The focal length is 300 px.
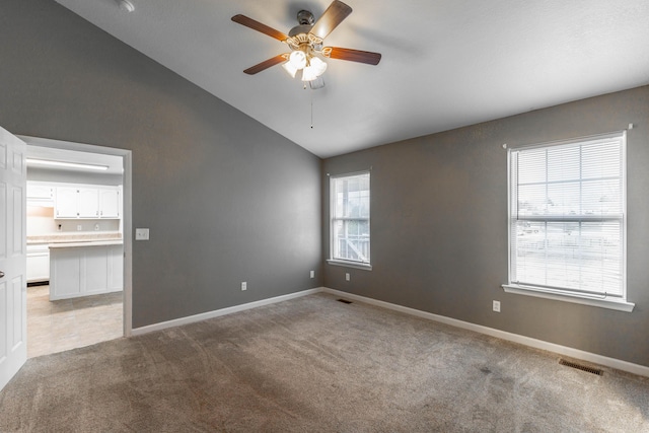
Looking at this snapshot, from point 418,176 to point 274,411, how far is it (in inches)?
129

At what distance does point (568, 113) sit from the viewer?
296cm

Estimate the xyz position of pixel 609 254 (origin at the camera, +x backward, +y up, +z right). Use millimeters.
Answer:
(-2781, -352, 2674)

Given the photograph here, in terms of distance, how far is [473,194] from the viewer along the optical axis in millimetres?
3596

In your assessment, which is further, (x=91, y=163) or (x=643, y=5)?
(x=91, y=163)

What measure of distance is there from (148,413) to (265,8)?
323cm

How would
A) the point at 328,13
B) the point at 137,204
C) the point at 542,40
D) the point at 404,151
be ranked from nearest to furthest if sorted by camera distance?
the point at 328,13
the point at 542,40
the point at 137,204
the point at 404,151

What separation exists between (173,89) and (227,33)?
1.28 m

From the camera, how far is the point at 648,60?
232 cm

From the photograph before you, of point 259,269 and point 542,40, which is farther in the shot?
point 259,269

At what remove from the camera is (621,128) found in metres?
2.69

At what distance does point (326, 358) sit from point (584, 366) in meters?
2.38

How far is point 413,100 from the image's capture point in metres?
3.37

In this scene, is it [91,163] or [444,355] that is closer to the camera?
[444,355]

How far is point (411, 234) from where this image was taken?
4230 millimetres

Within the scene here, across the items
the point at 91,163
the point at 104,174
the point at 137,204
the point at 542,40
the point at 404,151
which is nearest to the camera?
the point at 542,40

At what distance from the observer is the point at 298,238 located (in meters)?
5.13

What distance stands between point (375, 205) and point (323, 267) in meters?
1.61

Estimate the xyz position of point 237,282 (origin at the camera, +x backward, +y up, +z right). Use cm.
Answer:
(-431, -96, -126)

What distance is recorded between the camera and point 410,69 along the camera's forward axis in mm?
2920

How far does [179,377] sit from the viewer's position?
252 centimetres

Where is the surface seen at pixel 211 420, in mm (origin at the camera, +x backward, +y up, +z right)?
(-1993, -1368, -759)

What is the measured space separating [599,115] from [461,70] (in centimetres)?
137
